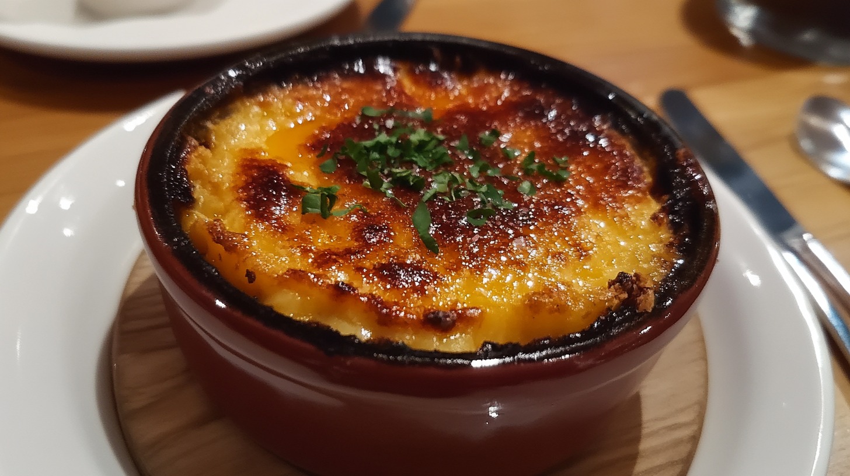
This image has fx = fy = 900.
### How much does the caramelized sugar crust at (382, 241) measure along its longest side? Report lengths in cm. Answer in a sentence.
The real-world length of the caramelized sugar crust at (382, 241) comes to approximately 10.0 centimeters.

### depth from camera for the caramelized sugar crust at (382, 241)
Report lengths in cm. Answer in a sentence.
The caramelized sugar crust at (382, 241) appears at a camera distance of 17.8 centimeters.

